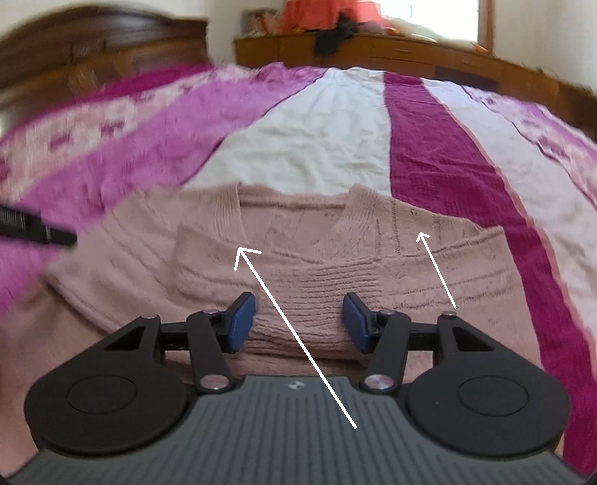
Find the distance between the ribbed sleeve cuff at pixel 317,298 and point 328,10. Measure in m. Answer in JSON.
{"value_m": 2.509}
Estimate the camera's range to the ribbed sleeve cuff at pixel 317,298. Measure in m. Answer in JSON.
{"value_m": 0.149}
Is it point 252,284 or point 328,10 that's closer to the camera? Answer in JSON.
{"value": "point 252,284"}
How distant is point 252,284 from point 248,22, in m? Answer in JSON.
{"value_m": 2.803}
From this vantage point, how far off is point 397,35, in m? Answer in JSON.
{"value_m": 1.740}
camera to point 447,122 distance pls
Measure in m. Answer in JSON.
{"value_m": 0.554}
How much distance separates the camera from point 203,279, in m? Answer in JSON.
{"value_m": 0.201}
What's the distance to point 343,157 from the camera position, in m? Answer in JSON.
{"value_m": 0.409}
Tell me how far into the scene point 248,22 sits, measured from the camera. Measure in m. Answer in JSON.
{"value_m": 2.068}
